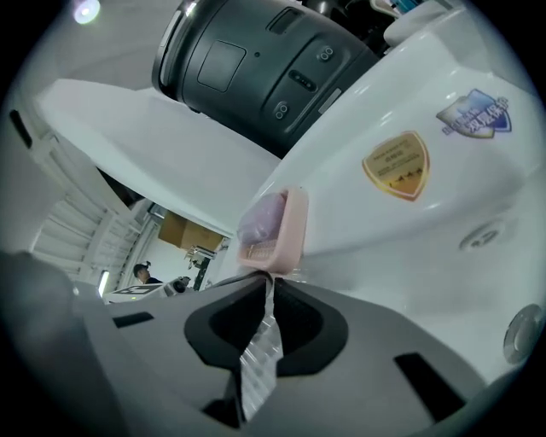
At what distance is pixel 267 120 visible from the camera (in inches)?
14.62

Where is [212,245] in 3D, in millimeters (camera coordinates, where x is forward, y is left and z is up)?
(1243, 633, -280)

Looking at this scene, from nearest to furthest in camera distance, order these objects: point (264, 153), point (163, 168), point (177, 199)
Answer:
point (163, 168) → point (177, 199) → point (264, 153)

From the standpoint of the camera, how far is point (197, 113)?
32.1 centimetres

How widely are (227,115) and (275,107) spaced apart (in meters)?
0.17

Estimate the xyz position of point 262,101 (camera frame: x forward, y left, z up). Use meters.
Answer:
(0.325, 0.035, 0.367)

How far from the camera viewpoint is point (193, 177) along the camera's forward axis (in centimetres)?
29.5

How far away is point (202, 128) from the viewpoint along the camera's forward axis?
318 mm

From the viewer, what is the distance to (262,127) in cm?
39.3

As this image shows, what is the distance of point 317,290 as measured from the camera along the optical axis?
7.9 centimetres

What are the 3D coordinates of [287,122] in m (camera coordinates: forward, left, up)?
(0.366, -0.048, 0.315)

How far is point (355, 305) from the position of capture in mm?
58

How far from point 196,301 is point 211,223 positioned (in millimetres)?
392

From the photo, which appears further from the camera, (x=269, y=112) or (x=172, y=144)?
(x=269, y=112)

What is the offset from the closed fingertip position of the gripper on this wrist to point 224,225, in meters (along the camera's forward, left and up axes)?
(0.304, 0.154, 0.028)

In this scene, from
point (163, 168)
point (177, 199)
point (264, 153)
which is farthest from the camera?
point (264, 153)

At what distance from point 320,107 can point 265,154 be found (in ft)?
0.76

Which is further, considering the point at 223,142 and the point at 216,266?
the point at 216,266

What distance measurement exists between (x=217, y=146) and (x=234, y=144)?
0.05 metres

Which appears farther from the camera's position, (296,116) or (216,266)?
(216,266)

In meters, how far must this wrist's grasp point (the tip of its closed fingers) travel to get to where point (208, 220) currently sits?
0.36

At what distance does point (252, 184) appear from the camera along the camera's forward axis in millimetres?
364

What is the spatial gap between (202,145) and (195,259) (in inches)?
49.94

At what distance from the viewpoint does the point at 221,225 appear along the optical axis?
0.41 m

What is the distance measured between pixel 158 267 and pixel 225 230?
119.04 inches

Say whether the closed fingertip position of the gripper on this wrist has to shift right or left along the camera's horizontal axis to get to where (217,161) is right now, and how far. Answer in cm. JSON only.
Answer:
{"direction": "left", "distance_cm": 14.7}

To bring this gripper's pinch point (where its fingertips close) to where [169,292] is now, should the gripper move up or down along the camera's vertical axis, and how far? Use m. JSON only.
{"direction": "down", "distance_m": 0.040}
